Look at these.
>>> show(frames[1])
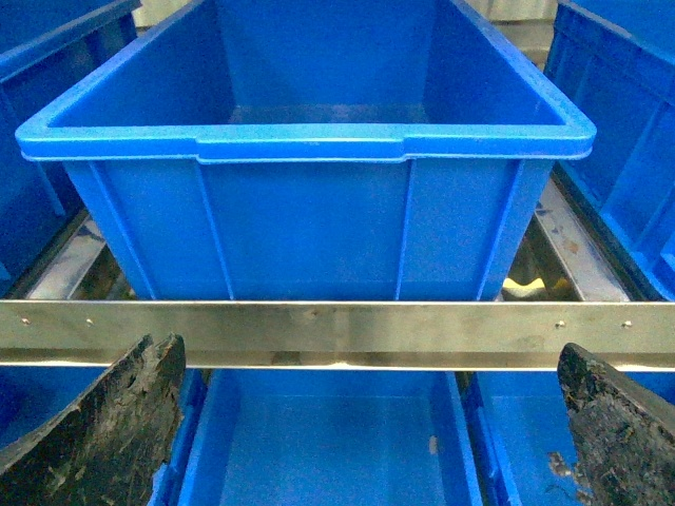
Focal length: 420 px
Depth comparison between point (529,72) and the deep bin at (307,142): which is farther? point (529,72)
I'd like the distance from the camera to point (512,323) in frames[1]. roughly 0.319 m
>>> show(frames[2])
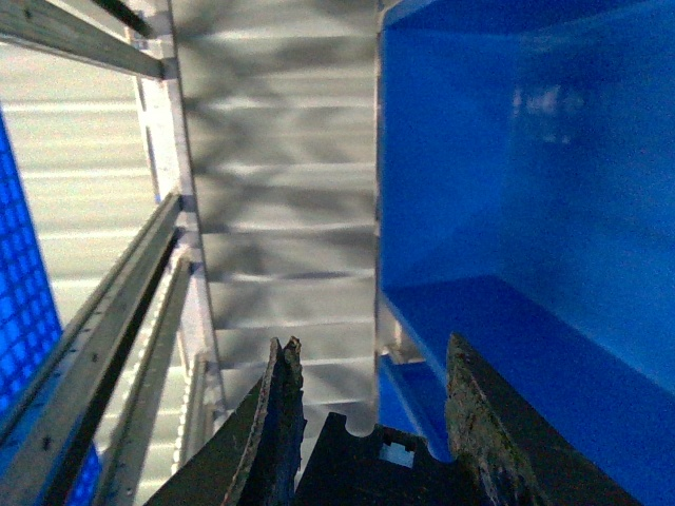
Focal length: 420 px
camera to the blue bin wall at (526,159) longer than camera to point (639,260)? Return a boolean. true
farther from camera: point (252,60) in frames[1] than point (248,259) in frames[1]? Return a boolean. true
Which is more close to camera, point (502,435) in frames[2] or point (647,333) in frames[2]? point (502,435) in frames[2]
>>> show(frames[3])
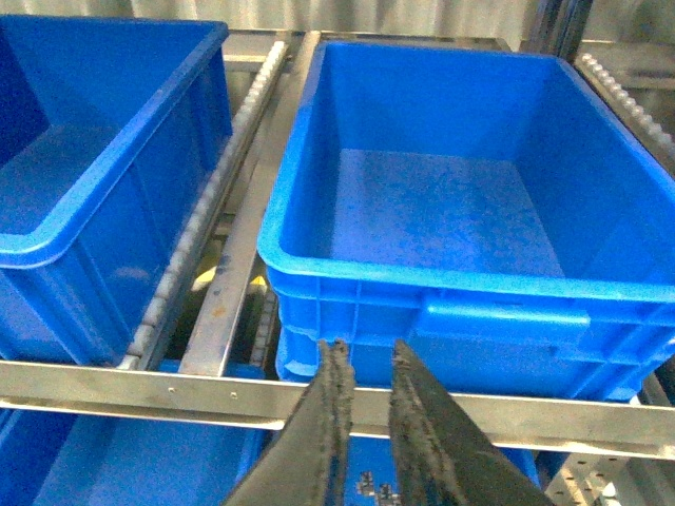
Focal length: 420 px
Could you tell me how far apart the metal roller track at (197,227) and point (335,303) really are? roughly 0.302 m
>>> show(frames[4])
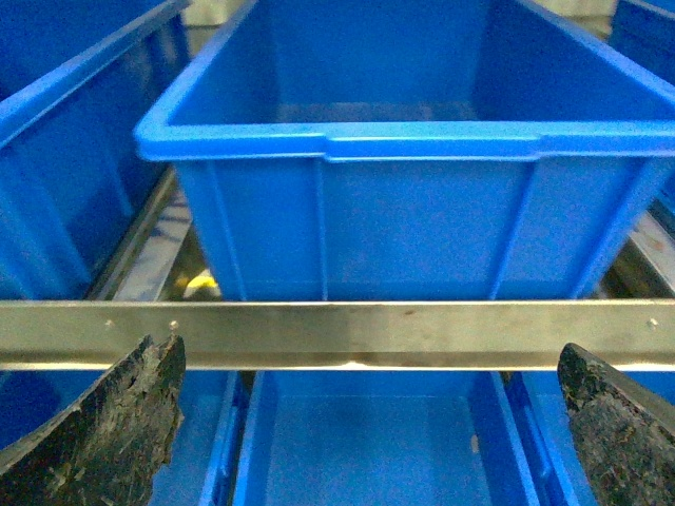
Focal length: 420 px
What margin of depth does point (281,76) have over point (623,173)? roughly 0.383 m
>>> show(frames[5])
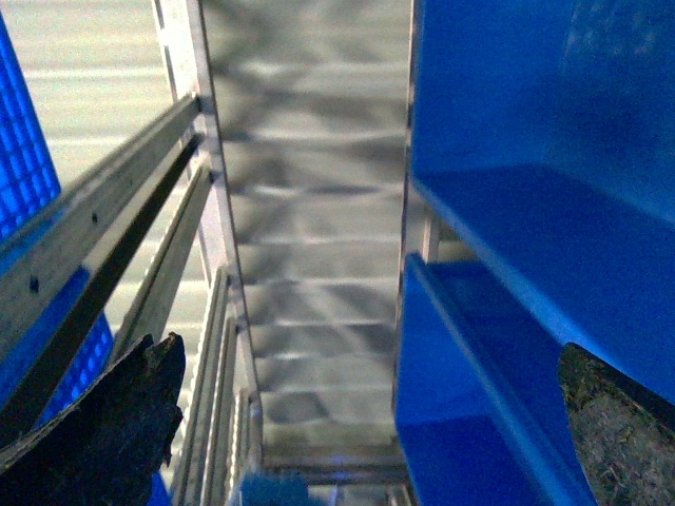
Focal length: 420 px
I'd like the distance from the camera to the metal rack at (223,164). roughly 1.157 m
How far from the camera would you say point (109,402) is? roughly 0.075 m
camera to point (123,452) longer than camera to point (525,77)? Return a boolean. false
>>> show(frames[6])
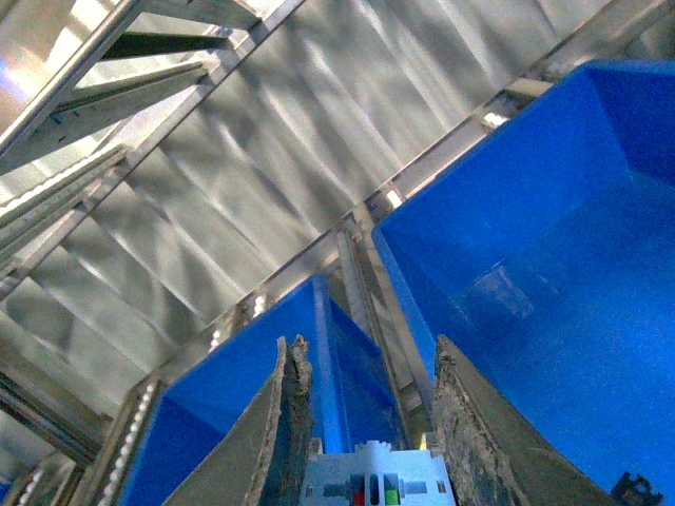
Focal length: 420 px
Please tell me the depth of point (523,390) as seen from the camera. roughly 0.488 m
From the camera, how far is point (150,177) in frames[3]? roughly 0.417 m
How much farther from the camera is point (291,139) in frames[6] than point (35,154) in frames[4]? 0.941 m
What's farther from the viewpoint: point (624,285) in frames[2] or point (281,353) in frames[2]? point (624,285) in frames[2]
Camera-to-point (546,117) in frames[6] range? roughly 0.552 m
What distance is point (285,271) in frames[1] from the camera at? roughly 0.335 m
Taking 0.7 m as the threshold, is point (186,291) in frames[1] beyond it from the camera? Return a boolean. false
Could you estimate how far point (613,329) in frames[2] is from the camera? roughly 0.414 m
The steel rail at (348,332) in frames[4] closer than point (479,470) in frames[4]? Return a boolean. true
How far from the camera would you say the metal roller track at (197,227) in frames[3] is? roughly 0.526 m
